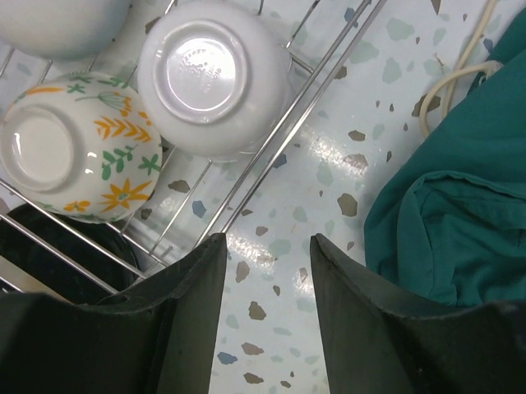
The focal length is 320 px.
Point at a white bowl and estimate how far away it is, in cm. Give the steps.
Position in the image: (212, 77)
Edge pixels: (148, 35), (276, 121)
Size in the image = sqrt((276 - 148)**2 + (121 - 35)**2) = 154 px
Real size ~ 9.2 cm
Depth = focal length * real size / size in the image = 320 * 9.2 / 154 = 19.1 cm
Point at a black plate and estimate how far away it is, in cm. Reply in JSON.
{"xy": [19, 249], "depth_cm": 29.2}
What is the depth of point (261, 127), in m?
0.20
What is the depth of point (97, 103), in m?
0.21
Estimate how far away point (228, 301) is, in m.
0.30
